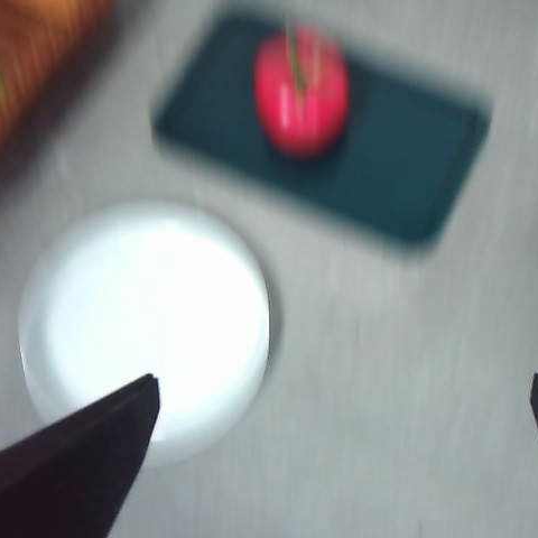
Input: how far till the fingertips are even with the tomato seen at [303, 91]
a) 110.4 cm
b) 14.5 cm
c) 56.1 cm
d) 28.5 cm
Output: d
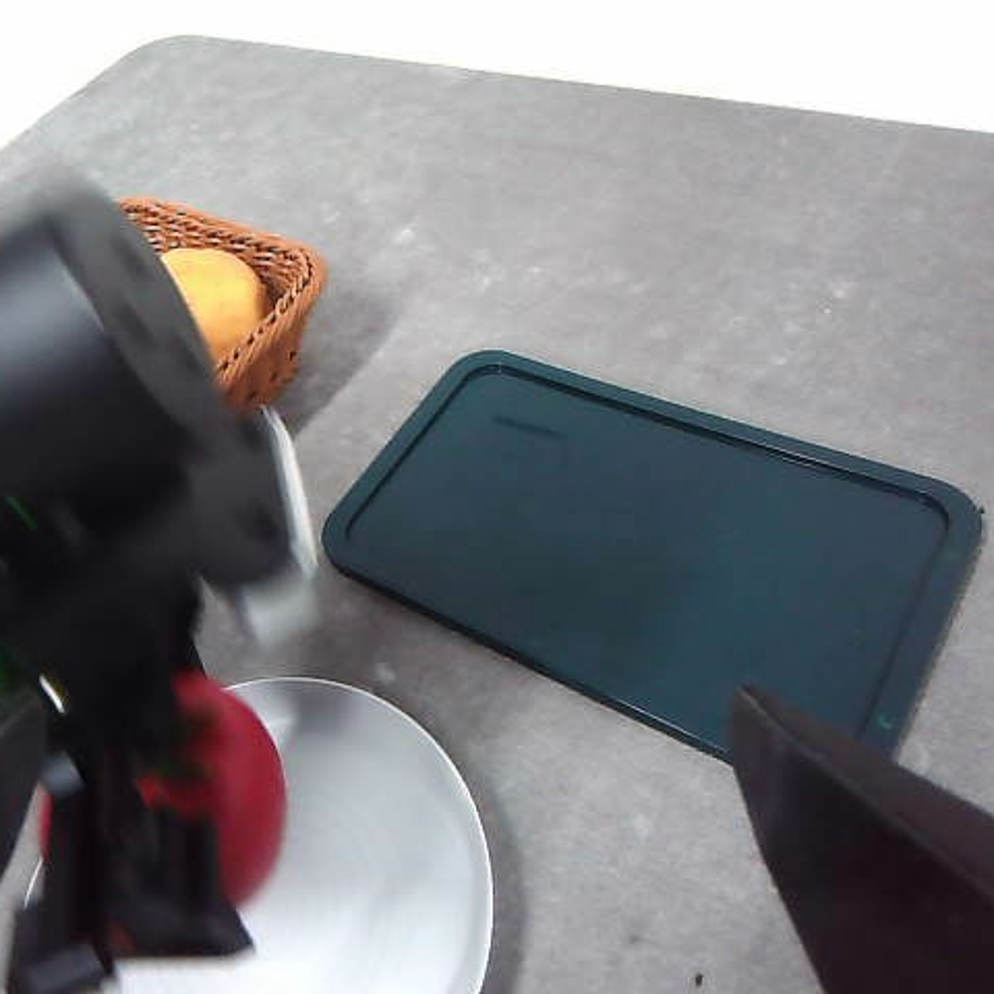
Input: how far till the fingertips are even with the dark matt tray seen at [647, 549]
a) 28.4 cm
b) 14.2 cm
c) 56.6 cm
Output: a
